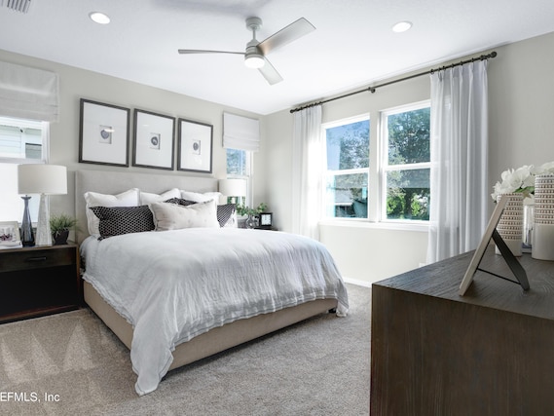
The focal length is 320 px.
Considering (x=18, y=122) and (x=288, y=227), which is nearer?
(x=18, y=122)

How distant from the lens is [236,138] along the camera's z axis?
5.09 m

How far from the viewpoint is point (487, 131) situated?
3192 millimetres

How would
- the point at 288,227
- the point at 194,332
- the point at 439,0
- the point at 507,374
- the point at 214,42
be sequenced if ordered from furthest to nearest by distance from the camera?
the point at 288,227, the point at 214,42, the point at 439,0, the point at 194,332, the point at 507,374

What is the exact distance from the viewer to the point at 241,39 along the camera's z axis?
9.84 feet

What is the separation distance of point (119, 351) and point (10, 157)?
2.44m

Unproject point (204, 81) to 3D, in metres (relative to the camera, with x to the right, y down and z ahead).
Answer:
(-0.92, -1.61, 3.99)

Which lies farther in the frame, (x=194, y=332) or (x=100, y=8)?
(x=100, y=8)

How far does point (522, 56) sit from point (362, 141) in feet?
5.89

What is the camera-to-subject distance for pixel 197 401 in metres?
1.72

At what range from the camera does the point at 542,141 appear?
9.77 ft

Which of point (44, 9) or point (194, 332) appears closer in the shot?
point (194, 332)

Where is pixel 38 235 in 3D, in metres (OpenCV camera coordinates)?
(-2.31, 0.26, 2.96)

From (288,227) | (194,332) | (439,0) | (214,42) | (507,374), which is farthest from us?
(288,227)

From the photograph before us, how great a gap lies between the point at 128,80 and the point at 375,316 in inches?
168

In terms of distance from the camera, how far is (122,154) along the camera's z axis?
3889 millimetres

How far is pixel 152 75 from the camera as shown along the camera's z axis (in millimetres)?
3796

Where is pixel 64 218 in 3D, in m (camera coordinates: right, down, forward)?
(-2.25, 0.11, 3.27)

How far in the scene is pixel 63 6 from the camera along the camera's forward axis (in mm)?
2438

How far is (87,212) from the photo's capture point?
3415mm

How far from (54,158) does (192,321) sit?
271 centimetres

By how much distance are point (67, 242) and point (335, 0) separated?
343cm

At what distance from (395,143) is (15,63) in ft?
14.2
